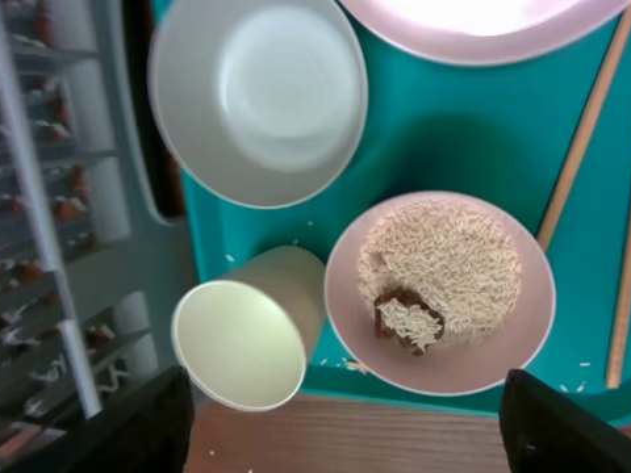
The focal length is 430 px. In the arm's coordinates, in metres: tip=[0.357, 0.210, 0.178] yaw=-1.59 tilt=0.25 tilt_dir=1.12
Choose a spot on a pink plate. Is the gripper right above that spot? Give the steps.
Pink plate: at (455, 32)
Where the gripper would land: (412, 204)
Gap right in the picture: about 0.017 m
Gap up in the picture: about 0.093 m
Picture right, in the arm's axes = (cos(yaw), sin(yaw)) = (cos(-1.59), sin(-1.59)) = (-0.019, -1.000)
Picture up, in the arm's axes = (-sin(yaw), cos(yaw)) = (1.000, -0.019)
Move = gap right * picture right + gap up * picture up = 0.017 * (-0.019, -1.000) + 0.093 * (1.000, -0.019) = (0.093, -0.019) m
New position = tip + move = (0.357, 0.210) + (0.093, -0.019) = (0.450, 0.191) m
Distance to move = sqrt(0.093^2 + (-0.019)^2) = 0.095 m
Lined up (within 0.02 m)? 0.095 >= 0.02, so no
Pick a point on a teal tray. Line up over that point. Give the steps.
Teal tray: at (469, 126)
Where the gripper would land: (412, 204)
Gap right in the picture: about 0.029 m
Gap up in the picture: about 0.046 m
Picture right, in the arm's axes = (cos(yaw), sin(yaw)) = (cos(-1.59), sin(-1.59)) = (-0.019, -1.000)
Picture up, in the arm's axes = (-sin(yaw), cos(yaw)) = (1.000, -0.019)
Move = gap right * picture right + gap up * picture up = 0.029 * (-0.019, -1.000) + 0.046 * (1.000, -0.019) = (0.045, -0.030) m
New position = tip + move = (0.357, 0.210) + (0.045, -0.030) = (0.402, 0.180) m
Distance to move = sqrt(0.045^2 + (-0.030)^2) = 0.054 m
Lined up before moving (within 0.02 m)? 0.054 >= 0.02, so no
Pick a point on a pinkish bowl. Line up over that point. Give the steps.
Pinkish bowl: at (460, 369)
Where the gripper would land: (412, 204)
Gap right in the picture: about 0.035 m
Gap up in the picture: about -0.089 m
Picture right, in the arm's axes = (cos(yaw), sin(yaw)) = (cos(-1.59), sin(-1.59)) = (-0.019, -1.000)
Picture up, in the arm's axes = (-sin(yaw), cos(yaw)) = (1.000, -0.019)
Move = gap right * picture right + gap up * picture up = 0.035 * (-0.019, -1.000) + (-0.089) * (1.000, -0.019) = (-0.090, -0.033) m
New position = tip + move = (0.357, 0.210) + (-0.090, -0.033) = (0.267, 0.177) m
Distance to move = sqrt((-0.090)^2 + (-0.033)^2) = 0.096 m
Lined up before moving (within 0.02 m)? 0.096 >= 0.02, so no
